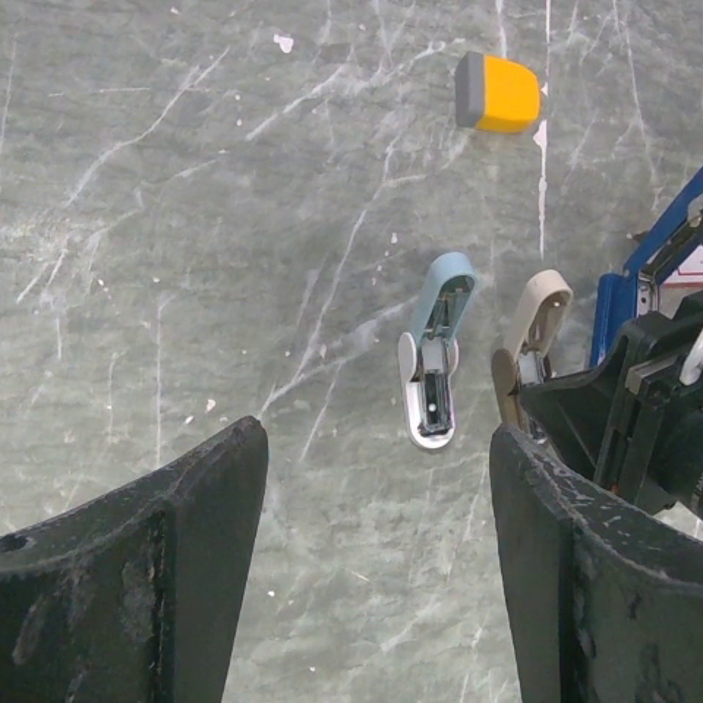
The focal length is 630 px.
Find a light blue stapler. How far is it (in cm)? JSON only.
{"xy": [435, 352], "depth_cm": 35.5}
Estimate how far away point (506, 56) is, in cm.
43.3
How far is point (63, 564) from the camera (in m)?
0.065
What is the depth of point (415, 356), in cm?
34.8
